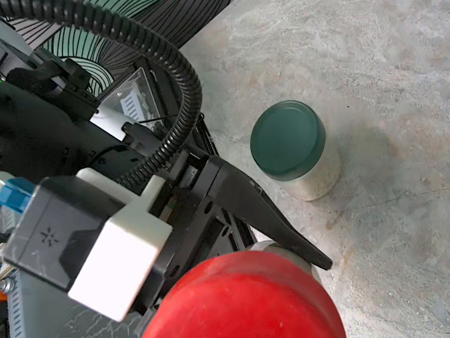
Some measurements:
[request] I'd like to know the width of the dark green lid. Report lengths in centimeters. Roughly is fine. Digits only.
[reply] 8
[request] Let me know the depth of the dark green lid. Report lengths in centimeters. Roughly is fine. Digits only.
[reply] 37
